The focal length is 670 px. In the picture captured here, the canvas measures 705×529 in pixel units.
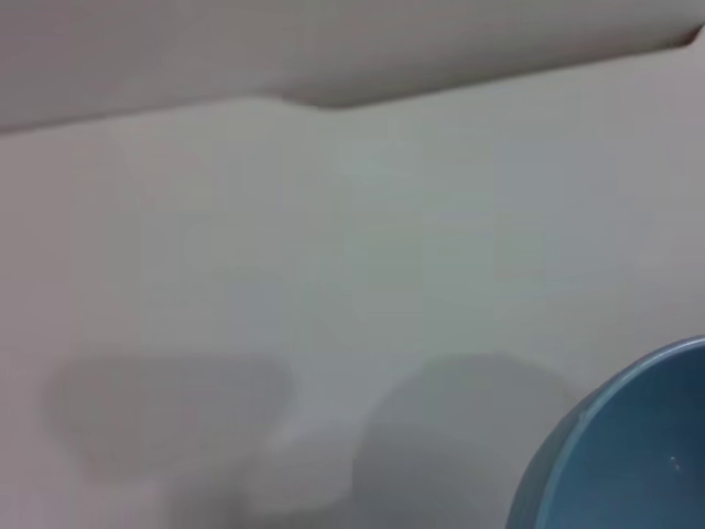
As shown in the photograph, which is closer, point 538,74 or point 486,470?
point 486,470

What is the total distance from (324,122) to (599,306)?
0.613 ft

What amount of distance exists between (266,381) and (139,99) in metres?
0.185

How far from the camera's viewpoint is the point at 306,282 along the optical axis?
1.102 ft

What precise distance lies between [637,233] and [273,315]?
8.71 inches

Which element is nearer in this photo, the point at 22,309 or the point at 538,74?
the point at 22,309

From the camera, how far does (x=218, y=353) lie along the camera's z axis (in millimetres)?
308

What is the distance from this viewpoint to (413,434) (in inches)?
11.95

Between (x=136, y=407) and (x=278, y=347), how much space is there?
67 mm

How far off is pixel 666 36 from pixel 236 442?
1.466ft

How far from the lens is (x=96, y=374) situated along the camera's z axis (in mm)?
292

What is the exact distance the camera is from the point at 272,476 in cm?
28.3

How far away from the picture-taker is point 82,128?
1.197 ft

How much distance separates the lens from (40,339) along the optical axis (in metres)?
0.296

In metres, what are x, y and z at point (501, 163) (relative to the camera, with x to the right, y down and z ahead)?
(0.094, -0.063, 0.406)

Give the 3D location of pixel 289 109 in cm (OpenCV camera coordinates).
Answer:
(-3.3, -9.4, 40.2)

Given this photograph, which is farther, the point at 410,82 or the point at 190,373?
the point at 410,82

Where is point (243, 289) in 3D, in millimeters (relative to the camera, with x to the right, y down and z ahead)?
(-49, 11, 328)

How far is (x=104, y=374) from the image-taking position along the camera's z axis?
293mm

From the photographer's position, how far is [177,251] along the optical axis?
0.333 m

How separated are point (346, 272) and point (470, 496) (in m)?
0.121
